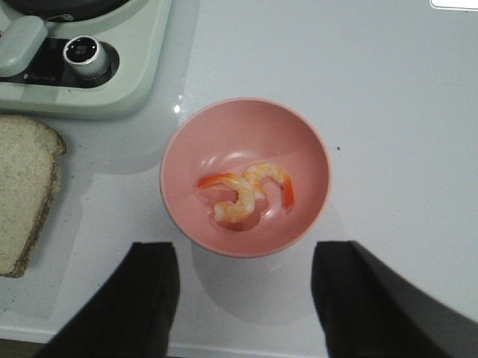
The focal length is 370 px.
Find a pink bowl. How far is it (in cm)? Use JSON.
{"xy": [237, 133], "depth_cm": 34.1}
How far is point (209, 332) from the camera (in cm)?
30.2
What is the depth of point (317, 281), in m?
0.105
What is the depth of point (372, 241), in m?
0.325
